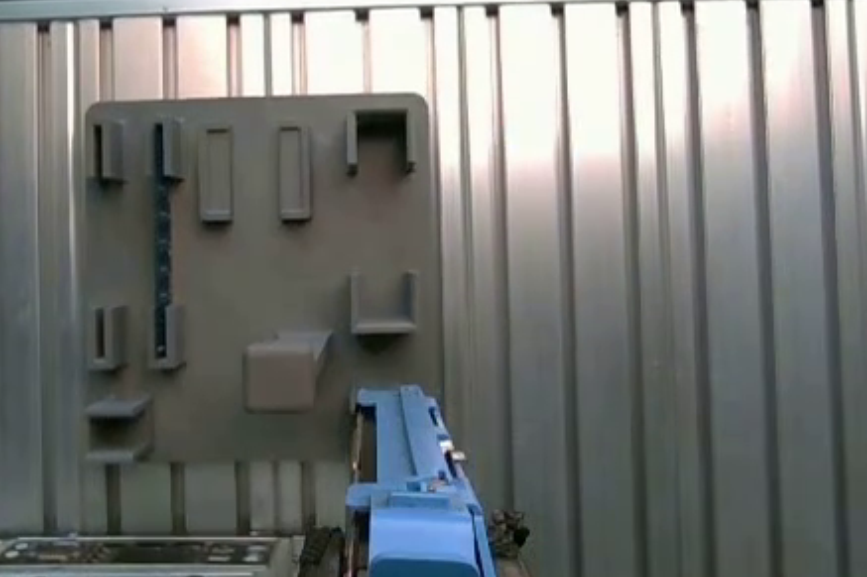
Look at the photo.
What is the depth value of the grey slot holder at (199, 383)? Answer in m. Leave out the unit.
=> 0.467
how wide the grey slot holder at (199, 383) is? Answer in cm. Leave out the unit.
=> 21.3
